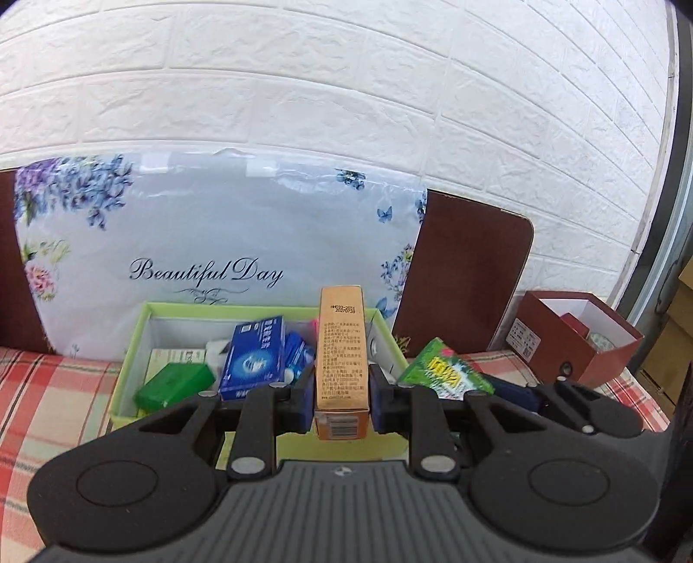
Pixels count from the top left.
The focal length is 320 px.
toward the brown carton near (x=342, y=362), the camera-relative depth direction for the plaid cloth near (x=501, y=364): closer
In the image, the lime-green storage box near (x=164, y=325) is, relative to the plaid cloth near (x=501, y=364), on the left.
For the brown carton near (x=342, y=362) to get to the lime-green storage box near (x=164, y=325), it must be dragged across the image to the left.
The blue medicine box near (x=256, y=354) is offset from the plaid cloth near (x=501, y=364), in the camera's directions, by 346 mm to the left, 60 mm up and 185 mm back.
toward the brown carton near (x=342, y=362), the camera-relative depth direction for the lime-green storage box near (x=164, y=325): closer
